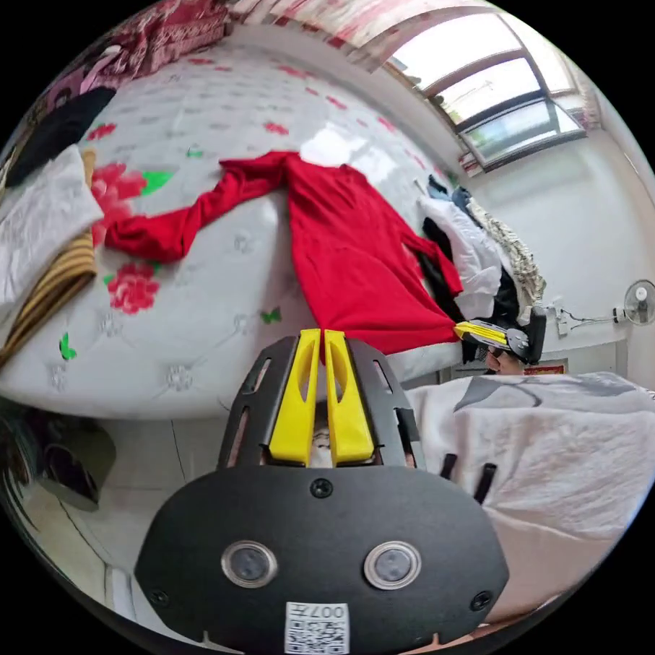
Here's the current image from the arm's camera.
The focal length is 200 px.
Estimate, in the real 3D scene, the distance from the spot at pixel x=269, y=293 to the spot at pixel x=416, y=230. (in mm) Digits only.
585
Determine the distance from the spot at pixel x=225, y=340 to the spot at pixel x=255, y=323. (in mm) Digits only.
45
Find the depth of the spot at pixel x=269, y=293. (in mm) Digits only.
276
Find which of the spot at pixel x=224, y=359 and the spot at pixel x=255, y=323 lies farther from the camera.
spot at pixel x=255, y=323
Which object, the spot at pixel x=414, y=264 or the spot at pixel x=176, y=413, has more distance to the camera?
spot at pixel x=414, y=264
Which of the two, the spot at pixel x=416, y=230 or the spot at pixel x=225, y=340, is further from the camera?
spot at pixel x=416, y=230
